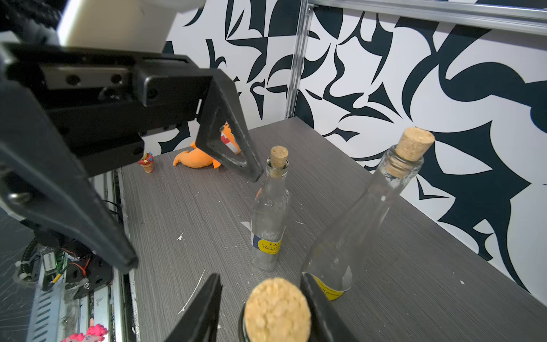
Which is farther out, the point at (102, 121) or the point at (197, 81)?
[A] the point at (197, 81)
[B] the point at (102, 121)
Answer:
A
Tell me if the point at (57, 62) is nearer to the camera than 60 mm.
[A] Yes
[B] No
Answer:
B
Distance of the point at (65, 180) from the lens?
[A] 72 mm
[B] 143 mm
Answer:
A
